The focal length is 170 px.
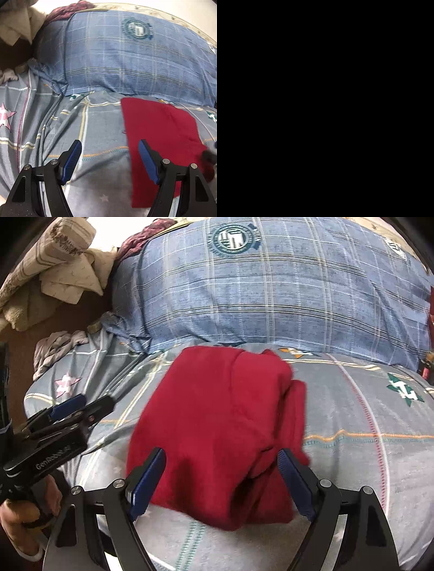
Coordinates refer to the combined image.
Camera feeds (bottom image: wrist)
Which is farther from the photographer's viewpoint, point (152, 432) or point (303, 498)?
point (152, 432)

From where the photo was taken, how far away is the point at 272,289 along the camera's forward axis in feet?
1.121

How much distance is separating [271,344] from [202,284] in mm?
261

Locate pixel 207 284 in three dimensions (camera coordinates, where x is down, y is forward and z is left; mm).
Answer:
(-314, 387, 30)

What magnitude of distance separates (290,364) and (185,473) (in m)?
0.292

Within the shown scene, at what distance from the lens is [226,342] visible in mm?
449

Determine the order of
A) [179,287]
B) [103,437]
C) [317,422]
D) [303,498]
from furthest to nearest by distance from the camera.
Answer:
[179,287]
[103,437]
[317,422]
[303,498]

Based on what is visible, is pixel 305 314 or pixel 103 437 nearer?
pixel 103 437

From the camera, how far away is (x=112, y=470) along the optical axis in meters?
0.188

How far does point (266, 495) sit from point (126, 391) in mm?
347

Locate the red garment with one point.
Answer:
(217, 429)

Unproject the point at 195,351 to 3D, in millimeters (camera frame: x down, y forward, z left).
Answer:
(-72, 262, 38)

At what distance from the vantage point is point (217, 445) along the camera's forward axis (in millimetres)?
132

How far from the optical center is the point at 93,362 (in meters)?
0.371

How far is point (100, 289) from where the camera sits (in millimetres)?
443

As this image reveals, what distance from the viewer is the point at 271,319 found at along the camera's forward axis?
375mm

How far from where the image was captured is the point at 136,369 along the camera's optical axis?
395 mm

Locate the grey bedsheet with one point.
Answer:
(366,462)

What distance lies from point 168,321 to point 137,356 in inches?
6.29
